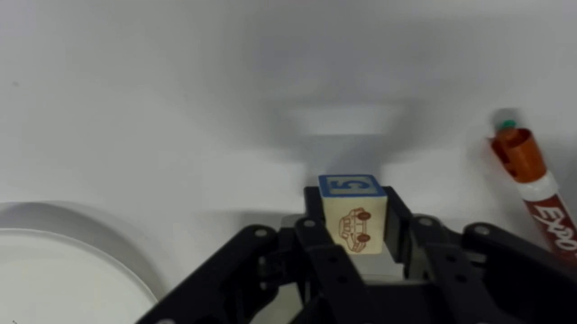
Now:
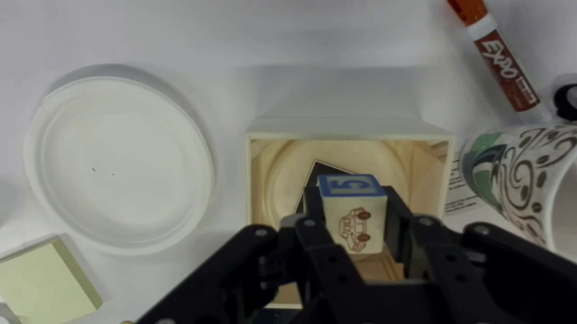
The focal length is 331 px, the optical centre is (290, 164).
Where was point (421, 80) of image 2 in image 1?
hidden
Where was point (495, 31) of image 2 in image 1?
[555, 197]
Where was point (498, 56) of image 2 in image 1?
[556, 224]
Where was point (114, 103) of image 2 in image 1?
[33, 254]
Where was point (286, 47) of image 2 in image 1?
[270, 189]
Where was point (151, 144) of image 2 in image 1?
[88, 298]
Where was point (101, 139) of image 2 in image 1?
[19, 290]
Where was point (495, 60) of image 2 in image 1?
[551, 228]
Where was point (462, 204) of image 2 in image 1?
out of view
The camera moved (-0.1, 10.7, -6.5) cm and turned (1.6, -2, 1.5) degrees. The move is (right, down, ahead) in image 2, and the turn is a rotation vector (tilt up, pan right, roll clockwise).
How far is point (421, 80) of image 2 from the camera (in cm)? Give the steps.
In image 1: hidden, so can't triangulate
Depth by eye ≈ 25.2 cm
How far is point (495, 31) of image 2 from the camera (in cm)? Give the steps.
In image 1: (555, 197)
Lens distortion: small
Corrected for the turn = (555, 197) rotated by (-1.6, 2, -1.5) degrees = (576, 200)
Parallax in y = 200 − 31 = 169 px
Pixels from centre = 200 − 164 = 36 px
Depth = (focal length × move down − pixels from centre × move ahead) / parallax = (331 × 10.7 − 36 × (-6.5)) / 169 = (3541.7 − (-234)) / 169 = 3775.7 / 169 = 22.3 cm
